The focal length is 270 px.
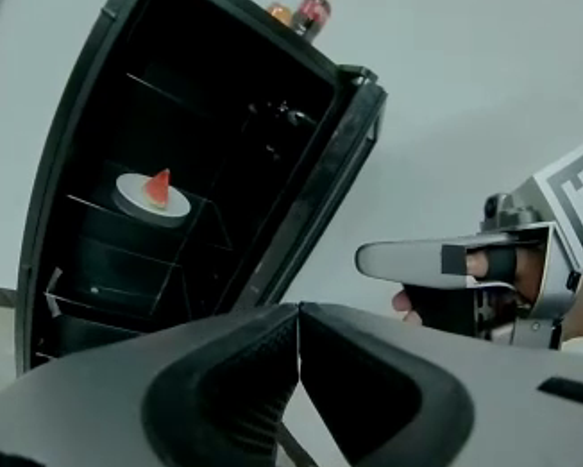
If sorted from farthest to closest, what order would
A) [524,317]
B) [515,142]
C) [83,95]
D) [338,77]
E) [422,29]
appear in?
[422,29]
[515,142]
[338,77]
[83,95]
[524,317]

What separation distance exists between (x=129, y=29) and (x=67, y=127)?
157 millimetres

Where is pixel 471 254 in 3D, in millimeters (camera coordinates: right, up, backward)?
(117, -19, -161)

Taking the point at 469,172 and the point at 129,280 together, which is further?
the point at 129,280

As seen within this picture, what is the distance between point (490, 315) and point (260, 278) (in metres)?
0.360

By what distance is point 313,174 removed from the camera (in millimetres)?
422

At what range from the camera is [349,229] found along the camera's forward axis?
0.814m

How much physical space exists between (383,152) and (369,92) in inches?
15.89

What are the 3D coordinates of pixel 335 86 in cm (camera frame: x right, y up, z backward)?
(7.2, 23.8, -39.5)

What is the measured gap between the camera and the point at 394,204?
28.47 inches

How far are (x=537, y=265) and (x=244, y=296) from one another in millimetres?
439

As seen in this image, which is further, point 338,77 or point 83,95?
point 338,77

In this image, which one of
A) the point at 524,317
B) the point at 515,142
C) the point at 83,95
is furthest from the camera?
the point at 515,142

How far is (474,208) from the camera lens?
581mm

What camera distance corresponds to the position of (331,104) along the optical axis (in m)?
0.409

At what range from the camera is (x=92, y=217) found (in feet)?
2.030

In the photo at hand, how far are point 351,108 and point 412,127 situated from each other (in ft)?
1.332

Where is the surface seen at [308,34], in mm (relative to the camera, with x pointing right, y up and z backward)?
(30, 365, -414)

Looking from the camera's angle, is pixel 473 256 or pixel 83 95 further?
pixel 83 95

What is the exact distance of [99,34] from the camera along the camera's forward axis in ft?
0.776

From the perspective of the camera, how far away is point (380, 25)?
0.714 m

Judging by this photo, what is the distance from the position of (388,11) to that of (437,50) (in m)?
0.252

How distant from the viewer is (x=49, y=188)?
31.1 centimetres
